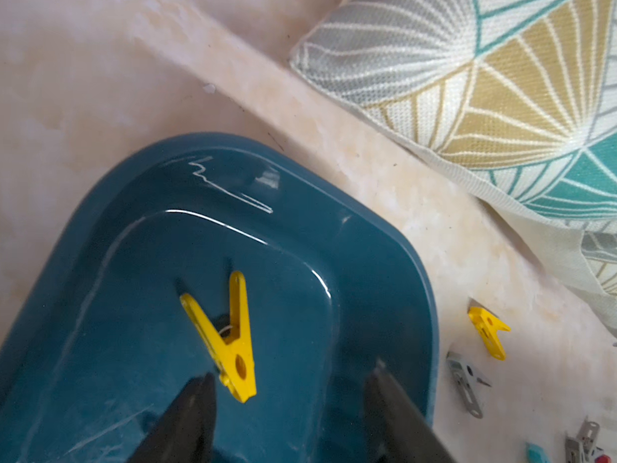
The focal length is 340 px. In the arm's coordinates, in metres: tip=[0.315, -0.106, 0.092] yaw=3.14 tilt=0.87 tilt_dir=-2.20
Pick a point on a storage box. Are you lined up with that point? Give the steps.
Storage box: at (375, 244)
Where the gripper would land, going straight down: (193, 346)
Gap right in the image ≈ 0.069 m
Gap up in the image ≈ 0.044 m
Image right, in the arm's axes = (cos(yaw), sin(yaw)) = (cos(3.14), sin(3.14)) = (-1.000, 0.002)
Image up, in the arm's axes = (-sin(yaw), cos(yaw)) = (-0.002, -1.000)
Move = gap right × image right + gap up × image up = 0.069 × (-1.000, 0.002) + 0.044 × (-0.002, -1.000) = (-0.069, -0.044) m
New position = tip + move = (0.315, -0.106) + (-0.069, -0.044) = (0.246, -0.150) m
Distance to move = √((-0.069)² + (-0.044)²) = 0.082 m
Lined up (within 0.02 m)? 0.082 ≥ 0.02, so no
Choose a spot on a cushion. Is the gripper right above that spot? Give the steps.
Cushion: at (555, 62)
Where the gripper would land, going straight down: (193, 346)
Gap right in the image ≈ 0.107 m
Gap up in the image ≈ 0.113 m
Image right, in the arm's axes = (cos(yaw), sin(yaw)) = (cos(3.14), sin(3.14)) = (-1.000, 0.002)
Image up, in the arm's axes = (-sin(yaw), cos(yaw)) = (-0.002, -1.000)
Move = gap right × image right + gap up × image up = 0.107 × (-1.000, 0.002) + 0.113 × (-0.002, -1.000) = (-0.107, -0.113) m
New position = tip + move = (0.315, -0.106) + (-0.107, -0.113) = (0.208, -0.219) m
Distance to move = √((-0.107)² + (-0.113)²) = 0.156 m
Lined up (within 0.02 m)? 0.156 ≥ 0.02, so no
